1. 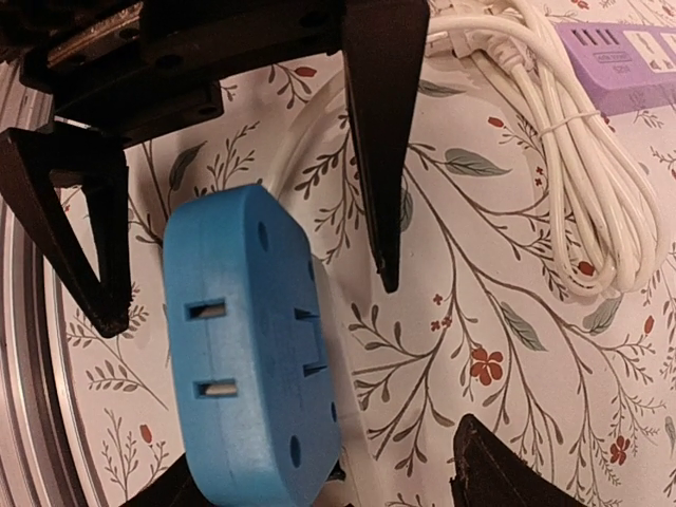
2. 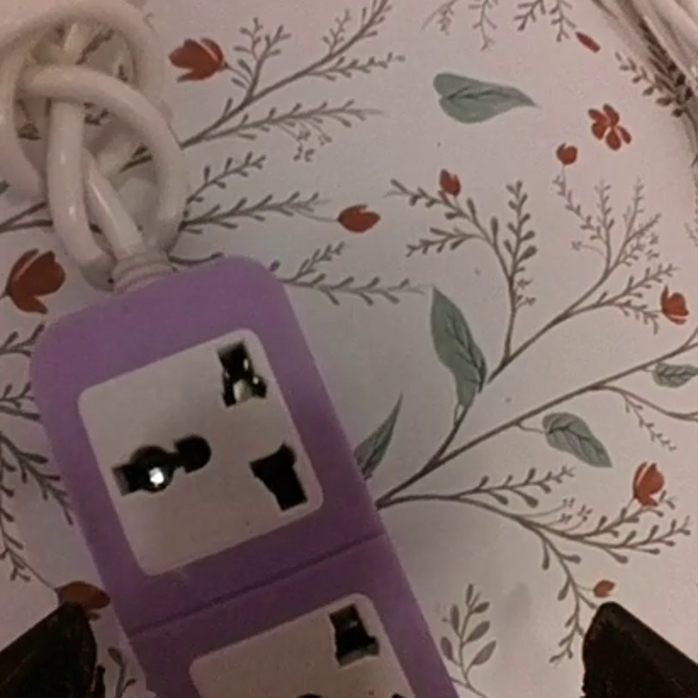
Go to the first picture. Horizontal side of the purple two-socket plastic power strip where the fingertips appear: left
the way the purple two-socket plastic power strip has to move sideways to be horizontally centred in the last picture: right.
